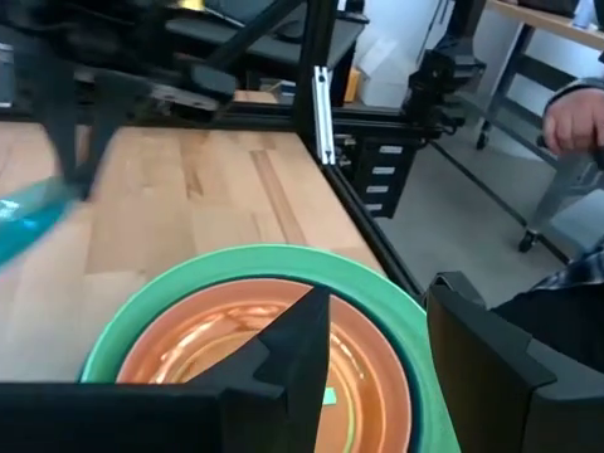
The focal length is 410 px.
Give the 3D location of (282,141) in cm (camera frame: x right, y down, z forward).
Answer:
(-2.9, -13.4, 65.1)

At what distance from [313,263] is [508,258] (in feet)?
6.167

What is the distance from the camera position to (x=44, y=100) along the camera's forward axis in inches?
9.47

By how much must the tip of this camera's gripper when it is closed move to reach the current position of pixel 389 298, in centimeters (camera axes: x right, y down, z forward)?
(5.7, 4.3, 24.4)

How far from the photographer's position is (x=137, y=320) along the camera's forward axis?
0.962 ft

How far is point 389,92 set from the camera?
3.531 metres

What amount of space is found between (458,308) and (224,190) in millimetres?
449

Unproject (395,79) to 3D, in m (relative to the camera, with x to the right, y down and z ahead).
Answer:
(0.815, -1.267, 3.469)

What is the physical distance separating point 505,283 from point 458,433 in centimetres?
192.9

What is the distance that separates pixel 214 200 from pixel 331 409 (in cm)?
29.8

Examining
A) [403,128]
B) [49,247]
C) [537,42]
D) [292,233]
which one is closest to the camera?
[49,247]

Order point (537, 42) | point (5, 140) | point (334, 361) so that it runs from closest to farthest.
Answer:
1. point (334, 361)
2. point (5, 140)
3. point (537, 42)

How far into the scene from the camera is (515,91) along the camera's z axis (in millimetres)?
2757

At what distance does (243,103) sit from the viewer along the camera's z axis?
69.8 centimetres

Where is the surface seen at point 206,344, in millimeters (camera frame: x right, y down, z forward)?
(-65, 82, 288)

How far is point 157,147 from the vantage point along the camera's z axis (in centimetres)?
56.9

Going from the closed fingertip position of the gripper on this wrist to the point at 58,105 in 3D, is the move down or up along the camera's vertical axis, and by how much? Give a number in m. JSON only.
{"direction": "up", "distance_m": 0.089}

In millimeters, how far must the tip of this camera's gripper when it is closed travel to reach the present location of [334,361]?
200

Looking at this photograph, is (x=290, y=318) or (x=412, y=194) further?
(x=412, y=194)

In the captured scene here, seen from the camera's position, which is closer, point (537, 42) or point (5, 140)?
point (5, 140)

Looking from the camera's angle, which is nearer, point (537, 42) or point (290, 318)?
point (290, 318)

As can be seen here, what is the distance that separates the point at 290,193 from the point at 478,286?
1480 mm

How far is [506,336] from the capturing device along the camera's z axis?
0.071 metres

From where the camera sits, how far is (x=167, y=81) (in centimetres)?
27.0

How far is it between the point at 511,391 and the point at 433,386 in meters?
0.241

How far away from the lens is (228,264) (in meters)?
0.347

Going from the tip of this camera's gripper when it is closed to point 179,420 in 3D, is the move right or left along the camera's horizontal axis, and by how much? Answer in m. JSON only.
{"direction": "left", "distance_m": 0.031}
